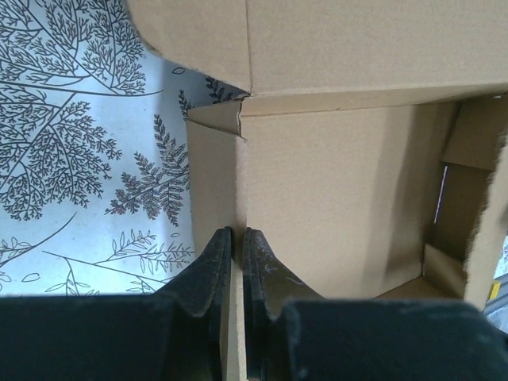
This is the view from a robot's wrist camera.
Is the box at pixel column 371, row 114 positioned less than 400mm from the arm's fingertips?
yes

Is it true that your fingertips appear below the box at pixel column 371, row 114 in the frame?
yes

